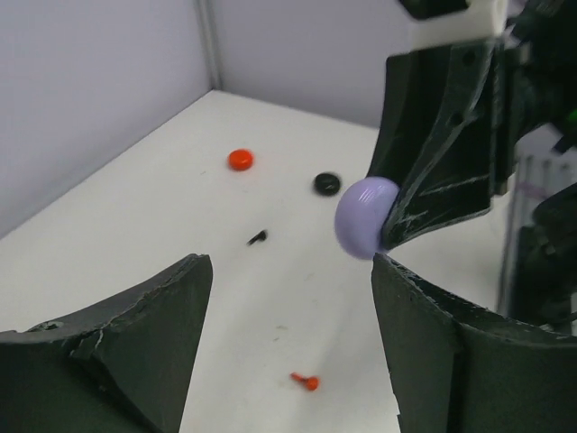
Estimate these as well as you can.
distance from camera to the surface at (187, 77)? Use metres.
0.830
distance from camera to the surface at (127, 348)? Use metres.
0.078
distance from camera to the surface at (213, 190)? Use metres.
0.619
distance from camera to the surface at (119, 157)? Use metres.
0.698
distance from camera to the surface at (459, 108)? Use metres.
0.193
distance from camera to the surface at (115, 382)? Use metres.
0.073
